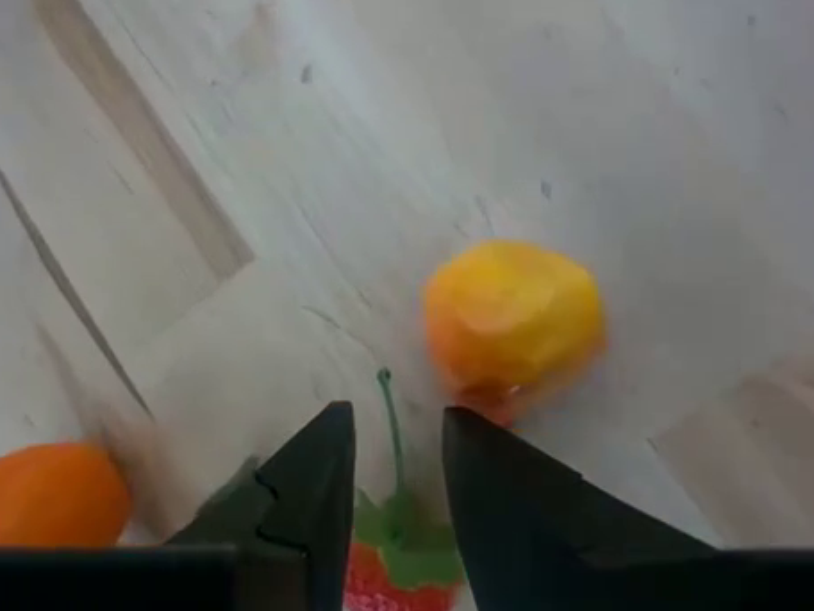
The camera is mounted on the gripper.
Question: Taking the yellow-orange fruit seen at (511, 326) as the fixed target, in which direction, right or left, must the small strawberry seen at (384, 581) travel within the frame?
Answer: right

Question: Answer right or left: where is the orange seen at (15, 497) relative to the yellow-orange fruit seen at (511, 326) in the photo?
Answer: left

